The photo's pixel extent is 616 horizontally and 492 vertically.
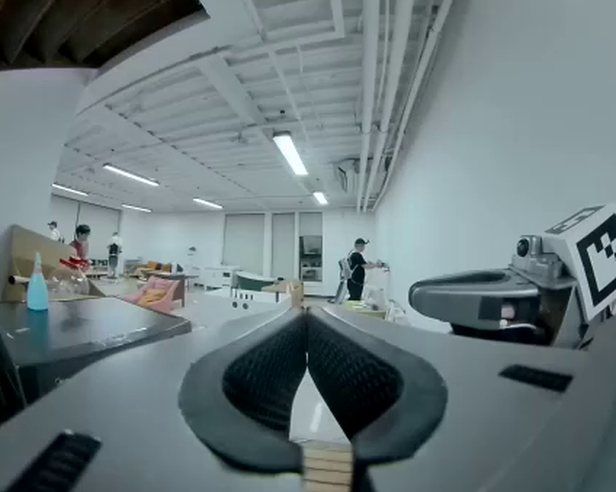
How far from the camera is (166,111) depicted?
1.916m

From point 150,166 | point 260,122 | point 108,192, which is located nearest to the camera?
point 260,122

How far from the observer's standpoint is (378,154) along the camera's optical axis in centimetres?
234.5

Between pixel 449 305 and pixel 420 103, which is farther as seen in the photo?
pixel 420 103

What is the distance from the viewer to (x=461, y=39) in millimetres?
713

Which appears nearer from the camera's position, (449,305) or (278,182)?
(449,305)

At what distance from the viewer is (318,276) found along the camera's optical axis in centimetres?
512.9

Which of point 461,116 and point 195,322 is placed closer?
point 461,116

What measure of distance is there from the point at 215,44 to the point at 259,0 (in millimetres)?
391

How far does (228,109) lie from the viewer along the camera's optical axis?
78.53 inches

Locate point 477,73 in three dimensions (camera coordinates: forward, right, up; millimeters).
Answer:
(689, 833, 783)

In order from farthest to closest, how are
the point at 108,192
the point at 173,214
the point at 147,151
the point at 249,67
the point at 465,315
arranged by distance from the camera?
the point at 173,214 > the point at 108,192 > the point at 147,151 > the point at 249,67 > the point at 465,315

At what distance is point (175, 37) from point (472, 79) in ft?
5.700

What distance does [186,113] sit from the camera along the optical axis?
2016 mm

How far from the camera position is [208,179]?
4073 millimetres

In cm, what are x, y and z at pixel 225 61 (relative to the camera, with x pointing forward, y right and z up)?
(132.6, -68.4, 147.7)

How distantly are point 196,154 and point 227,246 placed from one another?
8.997 feet

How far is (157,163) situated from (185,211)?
1952 millimetres

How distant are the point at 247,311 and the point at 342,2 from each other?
4011 mm

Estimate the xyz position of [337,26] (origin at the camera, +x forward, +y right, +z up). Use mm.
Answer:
(784, 164, 1123)

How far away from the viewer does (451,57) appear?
88.3cm

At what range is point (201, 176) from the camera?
154.25 inches

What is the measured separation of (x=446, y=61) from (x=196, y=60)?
167.8cm
